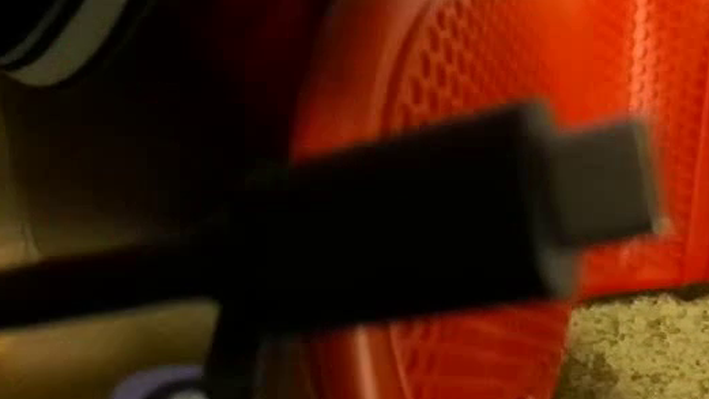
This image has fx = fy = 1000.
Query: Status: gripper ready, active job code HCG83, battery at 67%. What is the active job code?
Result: HCG83
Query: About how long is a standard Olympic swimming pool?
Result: An Olympic swimming pool is 50 metres long.
Query: Point (483, 341) from point (459, 26), distance? I need it in cm. Say it as you would aloud.
Result: Seven centimetres.
Query: how far point (557, 66) from the point @ (462, 64)
I need it in cm. Say it as you would aloud.
Result: Eight centimetres.
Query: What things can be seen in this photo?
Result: There is a blurry black cable connector with a metal tip, a bright red textured object, a dark item with a white band, and part of something purple.
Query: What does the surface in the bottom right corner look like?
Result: It is a rough, speckled, yellowish-beige surface that looks like carpet.
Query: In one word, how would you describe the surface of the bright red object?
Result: Textured
